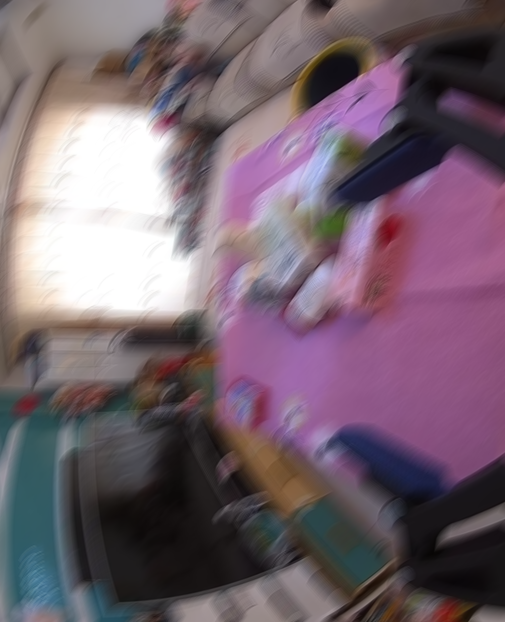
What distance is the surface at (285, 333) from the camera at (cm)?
45.7 centimetres, roughly.
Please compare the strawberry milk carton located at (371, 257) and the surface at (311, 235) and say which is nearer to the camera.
The strawberry milk carton located at (371, 257), it seems.
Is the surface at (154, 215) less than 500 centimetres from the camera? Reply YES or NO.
YES
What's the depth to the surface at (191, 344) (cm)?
Roughly 264.2 centimetres.
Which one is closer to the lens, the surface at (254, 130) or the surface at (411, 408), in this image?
The surface at (411, 408), I think.
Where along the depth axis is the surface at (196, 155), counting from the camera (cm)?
Around 242.8 centimetres.
